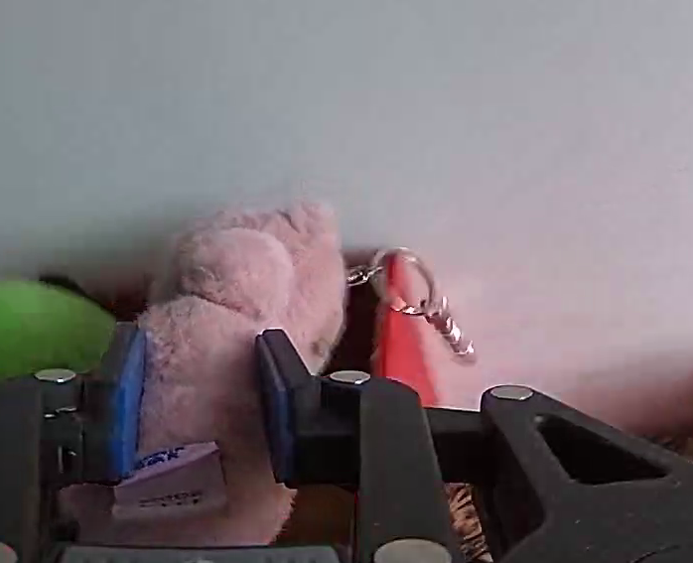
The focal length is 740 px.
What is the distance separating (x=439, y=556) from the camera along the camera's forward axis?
6.4cm

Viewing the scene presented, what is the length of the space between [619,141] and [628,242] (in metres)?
0.041

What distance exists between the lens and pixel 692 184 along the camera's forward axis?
22.6 centimetres

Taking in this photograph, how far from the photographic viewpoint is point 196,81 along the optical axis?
0.226 meters

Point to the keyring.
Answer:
(415, 304)

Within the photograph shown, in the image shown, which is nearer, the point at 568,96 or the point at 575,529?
the point at 575,529

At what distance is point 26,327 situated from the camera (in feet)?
0.708

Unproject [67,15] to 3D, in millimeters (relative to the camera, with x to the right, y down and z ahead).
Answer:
(-89, -86, 215)

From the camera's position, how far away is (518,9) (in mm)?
197

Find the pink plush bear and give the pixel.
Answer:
[236,314]

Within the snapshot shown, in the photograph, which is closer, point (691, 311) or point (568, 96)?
point (568, 96)

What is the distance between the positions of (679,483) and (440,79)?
164 millimetres

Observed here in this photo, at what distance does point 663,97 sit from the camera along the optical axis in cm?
20.8

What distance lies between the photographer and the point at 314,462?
0.317 feet

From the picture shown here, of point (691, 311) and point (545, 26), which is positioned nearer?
point (545, 26)

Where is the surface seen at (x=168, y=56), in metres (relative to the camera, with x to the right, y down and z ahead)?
(-0.056, -0.072, 0.222)

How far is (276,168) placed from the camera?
0.801 ft

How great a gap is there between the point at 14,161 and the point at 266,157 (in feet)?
0.329

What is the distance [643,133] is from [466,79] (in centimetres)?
6.0
